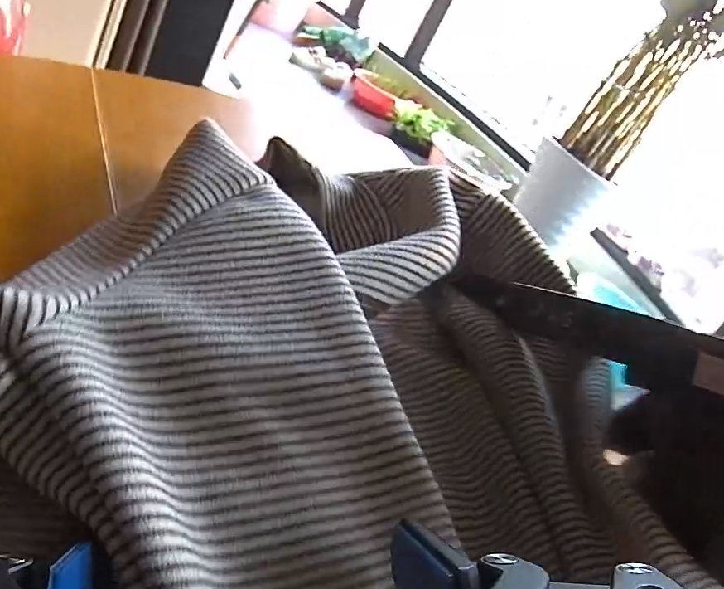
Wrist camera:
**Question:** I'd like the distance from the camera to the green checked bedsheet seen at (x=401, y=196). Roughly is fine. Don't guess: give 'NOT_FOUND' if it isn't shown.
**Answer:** NOT_FOUND

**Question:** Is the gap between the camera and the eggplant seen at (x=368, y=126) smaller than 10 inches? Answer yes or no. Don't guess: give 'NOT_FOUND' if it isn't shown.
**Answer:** NOT_FOUND

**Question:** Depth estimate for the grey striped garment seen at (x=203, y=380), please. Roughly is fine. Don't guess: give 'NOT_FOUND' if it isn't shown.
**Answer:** About 6 inches

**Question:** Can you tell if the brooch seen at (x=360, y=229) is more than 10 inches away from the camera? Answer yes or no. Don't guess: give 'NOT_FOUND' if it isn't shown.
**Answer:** NOT_FOUND

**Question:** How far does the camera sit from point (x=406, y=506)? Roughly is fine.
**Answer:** About 6 inches

